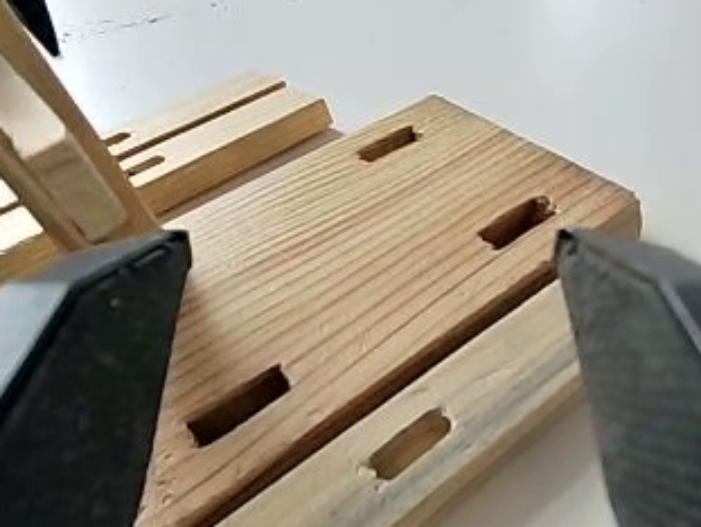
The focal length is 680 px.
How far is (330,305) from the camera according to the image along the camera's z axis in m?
0.233

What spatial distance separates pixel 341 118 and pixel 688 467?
0.318m

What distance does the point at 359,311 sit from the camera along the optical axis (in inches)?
9.00

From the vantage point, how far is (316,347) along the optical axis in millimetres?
220

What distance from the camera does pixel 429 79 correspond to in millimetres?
382

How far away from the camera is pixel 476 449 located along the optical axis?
185mm

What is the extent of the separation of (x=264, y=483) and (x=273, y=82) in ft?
0.751

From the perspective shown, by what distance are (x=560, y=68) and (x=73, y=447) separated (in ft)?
1.162

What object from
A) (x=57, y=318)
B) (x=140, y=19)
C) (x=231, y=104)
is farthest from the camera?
(x=140, y=19)

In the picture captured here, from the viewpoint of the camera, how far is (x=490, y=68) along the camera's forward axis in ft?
1.249

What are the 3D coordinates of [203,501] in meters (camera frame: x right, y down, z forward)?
(-0.037, 0.061, 0.187)

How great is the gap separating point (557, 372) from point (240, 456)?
0.305 feet

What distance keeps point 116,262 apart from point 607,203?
0.201 metres

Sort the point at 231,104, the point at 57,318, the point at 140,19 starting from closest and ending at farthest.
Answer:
the point at 57,318
the point at 231,104
the point at 140,19

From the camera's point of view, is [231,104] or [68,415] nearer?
[68,415]

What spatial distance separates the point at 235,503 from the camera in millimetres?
188

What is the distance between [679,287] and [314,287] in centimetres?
17.9

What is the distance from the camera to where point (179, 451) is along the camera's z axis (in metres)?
0.200

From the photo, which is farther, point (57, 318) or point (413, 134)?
point (413, 134)

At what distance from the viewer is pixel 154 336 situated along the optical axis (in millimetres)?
92

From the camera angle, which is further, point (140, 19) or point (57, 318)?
point (140, 19)

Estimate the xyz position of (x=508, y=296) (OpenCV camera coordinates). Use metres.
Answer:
(0.052, 0.011, 0.222)

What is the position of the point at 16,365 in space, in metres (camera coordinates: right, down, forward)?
(-0.030, 0.009, 0.066)
